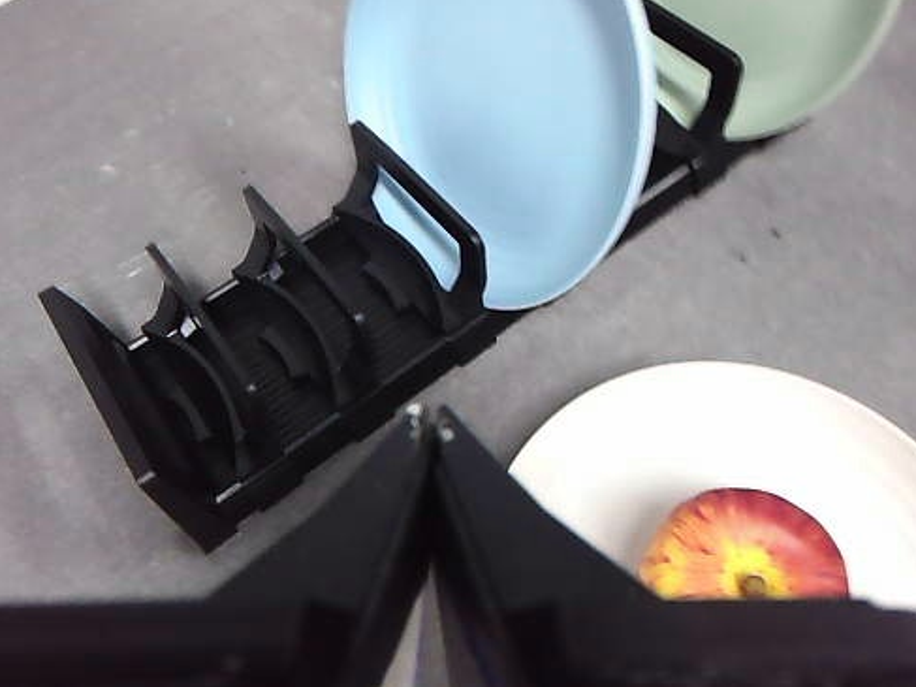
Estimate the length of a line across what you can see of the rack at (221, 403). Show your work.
Actual span ≈ 17.5 cm
Edges: (110, 430), (461, 218)
Span in the image = √((461 − 110)² + (430 − 218)²) = 410 px
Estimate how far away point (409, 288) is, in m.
0.43
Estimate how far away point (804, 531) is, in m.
0.29
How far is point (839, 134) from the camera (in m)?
0.48
